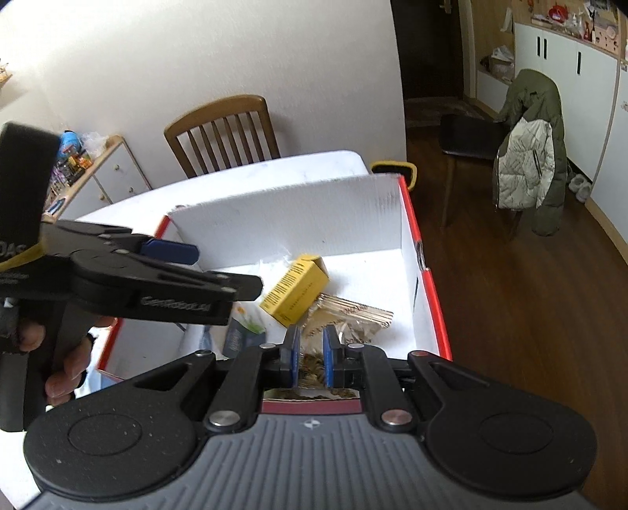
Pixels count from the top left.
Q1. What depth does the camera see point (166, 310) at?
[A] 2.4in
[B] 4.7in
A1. B

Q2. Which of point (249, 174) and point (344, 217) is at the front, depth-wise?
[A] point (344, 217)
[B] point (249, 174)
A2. A

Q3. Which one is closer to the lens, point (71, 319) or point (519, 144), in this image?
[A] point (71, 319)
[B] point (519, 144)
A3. A

